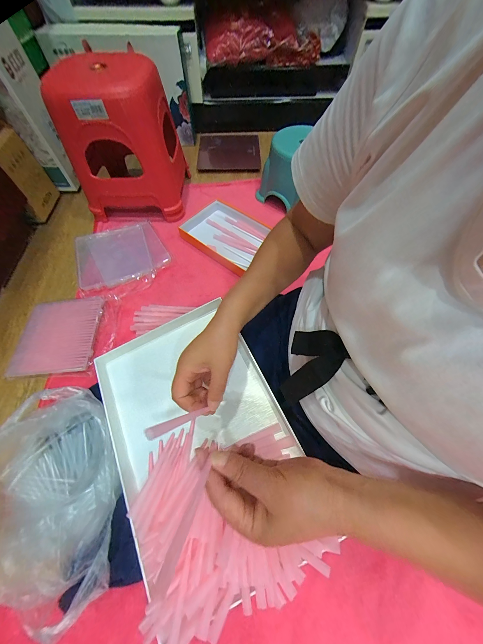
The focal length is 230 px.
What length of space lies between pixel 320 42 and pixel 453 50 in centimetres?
124.9

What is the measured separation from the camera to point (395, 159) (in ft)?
0.579

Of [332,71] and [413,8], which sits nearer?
[413,8]

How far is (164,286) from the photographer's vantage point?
669 millimetres

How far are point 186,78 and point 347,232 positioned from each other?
3.626ft

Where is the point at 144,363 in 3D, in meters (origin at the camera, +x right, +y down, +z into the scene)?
(-0.175, 0.075, 0.421)

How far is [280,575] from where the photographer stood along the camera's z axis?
0.849 feet

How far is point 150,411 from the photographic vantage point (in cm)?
39.1

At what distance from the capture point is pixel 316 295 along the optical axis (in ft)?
1.166

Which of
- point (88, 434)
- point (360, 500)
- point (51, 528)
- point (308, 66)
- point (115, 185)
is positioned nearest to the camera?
point (360, 500)

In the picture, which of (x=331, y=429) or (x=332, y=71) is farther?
(x=332, y=71)

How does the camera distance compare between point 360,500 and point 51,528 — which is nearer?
point 360,500

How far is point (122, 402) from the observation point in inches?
15.59

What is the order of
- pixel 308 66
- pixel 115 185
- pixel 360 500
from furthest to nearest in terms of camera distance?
pixel 308 66 > pixel 115 185 > pixel 360 500

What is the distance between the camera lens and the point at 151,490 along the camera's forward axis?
1.099ft

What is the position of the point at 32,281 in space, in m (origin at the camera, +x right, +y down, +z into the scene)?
(-0.627, -0.121, 0.696)

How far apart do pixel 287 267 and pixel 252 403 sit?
0.226 meters

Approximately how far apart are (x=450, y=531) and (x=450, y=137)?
0.301 m

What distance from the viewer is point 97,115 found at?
541 mm

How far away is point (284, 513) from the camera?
0.192 metres

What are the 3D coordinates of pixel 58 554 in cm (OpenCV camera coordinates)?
(-23.6, 30.2, 30.0)

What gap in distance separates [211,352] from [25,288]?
0.728 m

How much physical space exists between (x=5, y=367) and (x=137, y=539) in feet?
1.823
